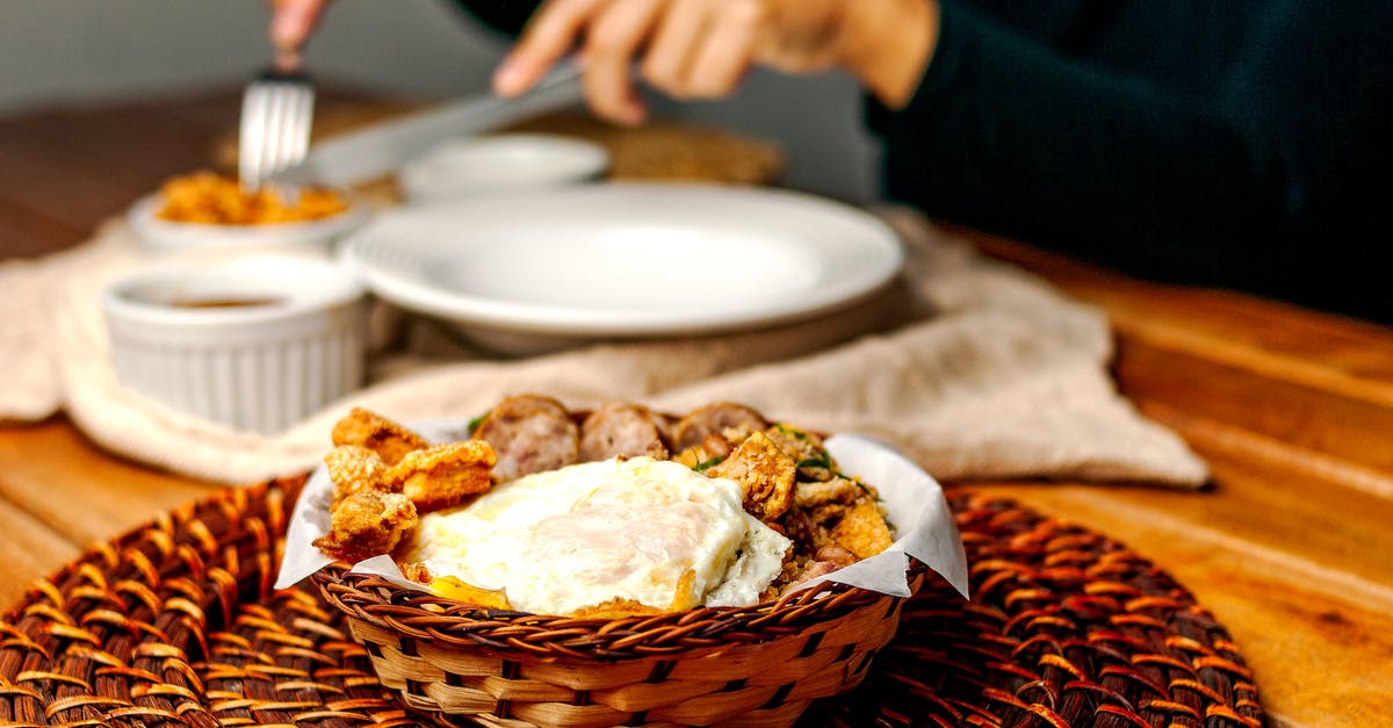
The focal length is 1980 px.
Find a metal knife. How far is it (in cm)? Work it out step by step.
Pixel: (427, 131)
Edges: (272, 179), (578, 81)
Size in pixels = √((578 − 272)² + (179 − 81)²) = 321 px
Real size ≈ 14.5 cm
Depth = focal length × real size ÷ size in pixels = 1980 × 14.5 ÷ 321 = 89.4 cm
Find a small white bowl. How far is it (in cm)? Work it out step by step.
Pixel: (242, 337)
Edges: (107, 331), (363, 345)
Size in pixels = √((363 − 107)² + (345 − 331)²) = 256 px
Real size ≈ 9.4 cm
Depth = focal length × real size ÷ size in pixels = 1980 × 9.4 ÷ 256 = 72.7 cm
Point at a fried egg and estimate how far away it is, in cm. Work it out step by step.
Pixel: (607, 539)
Edges: (416, 539), (788, 541)
Size in pixels = √((788 − 416)² + (541 − 539)²) = 372 px
Real size ≈ 9.7 cm
Depth = focal length × real size ÷ size in pixels = 1980 × 9.7 ÷ 372 = 51.6 cm
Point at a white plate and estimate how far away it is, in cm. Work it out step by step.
Pixel: (627, 260)
Edges: (347, 260), (903, 256)
Size in pixels = √((903 − 347)² + (260 − 256)²) = 556 px
Real size ≈ 24.9 cm
Depth = focal length × real size ÷ size in pixels = 1980 × 24.9 ÷ 556 = 88.7 cm
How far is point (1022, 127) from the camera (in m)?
0.97
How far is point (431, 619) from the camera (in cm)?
49.0
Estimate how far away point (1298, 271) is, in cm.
102.6
